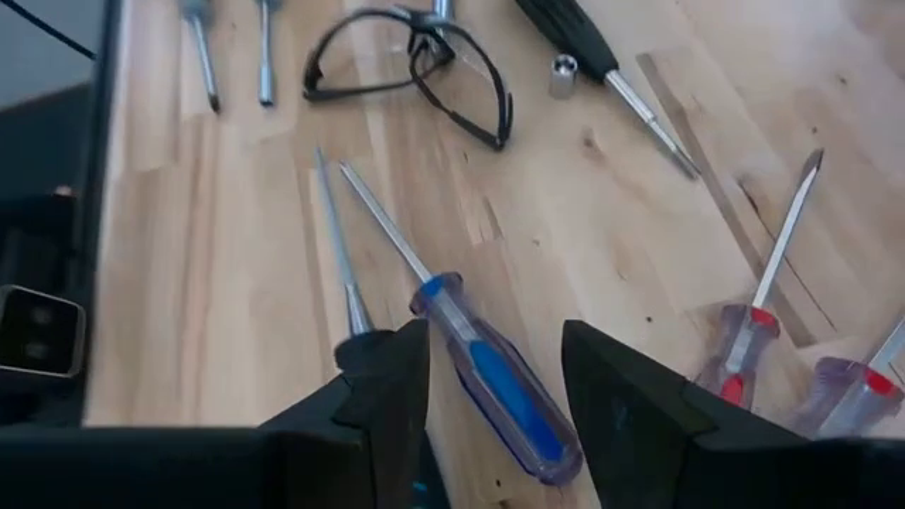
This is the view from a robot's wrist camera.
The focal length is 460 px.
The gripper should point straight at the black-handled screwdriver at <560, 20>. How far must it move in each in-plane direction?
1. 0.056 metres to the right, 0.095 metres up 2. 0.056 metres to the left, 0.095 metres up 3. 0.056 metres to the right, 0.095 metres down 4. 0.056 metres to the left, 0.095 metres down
1.
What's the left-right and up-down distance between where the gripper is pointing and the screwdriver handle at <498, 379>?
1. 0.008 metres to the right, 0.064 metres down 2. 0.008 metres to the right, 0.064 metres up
1.
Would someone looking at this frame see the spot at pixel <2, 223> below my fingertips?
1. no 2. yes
1.
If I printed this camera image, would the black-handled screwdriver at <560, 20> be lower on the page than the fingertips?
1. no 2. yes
1.
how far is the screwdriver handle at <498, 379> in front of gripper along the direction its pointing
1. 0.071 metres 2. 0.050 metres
1.
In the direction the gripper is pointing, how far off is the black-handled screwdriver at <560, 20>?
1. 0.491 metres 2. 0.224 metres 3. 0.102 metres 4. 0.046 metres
2.
